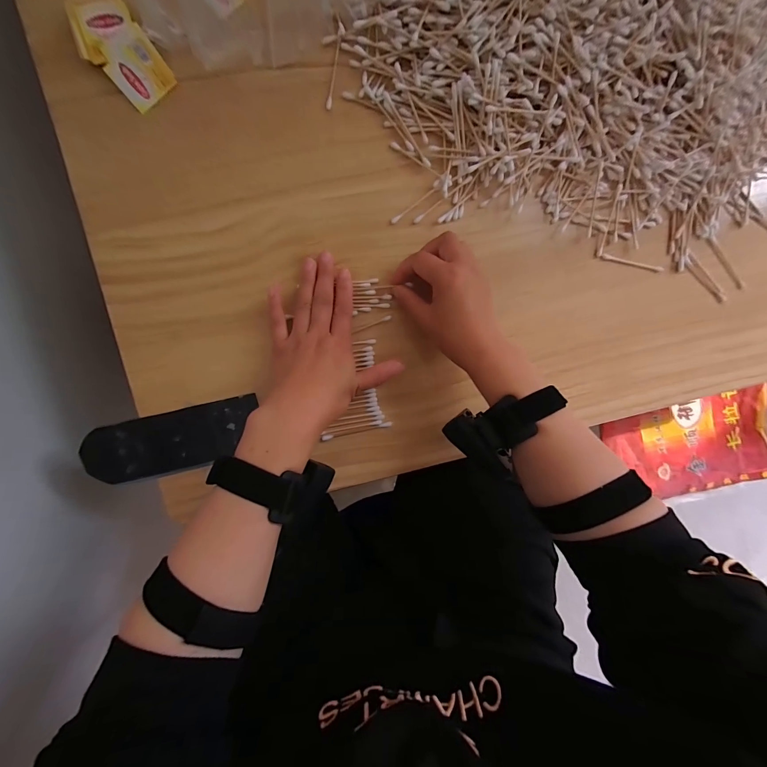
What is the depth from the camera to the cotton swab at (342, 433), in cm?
34.6
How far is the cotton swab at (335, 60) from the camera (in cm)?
31.2
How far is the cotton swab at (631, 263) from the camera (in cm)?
36.3
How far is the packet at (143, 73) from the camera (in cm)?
29.5
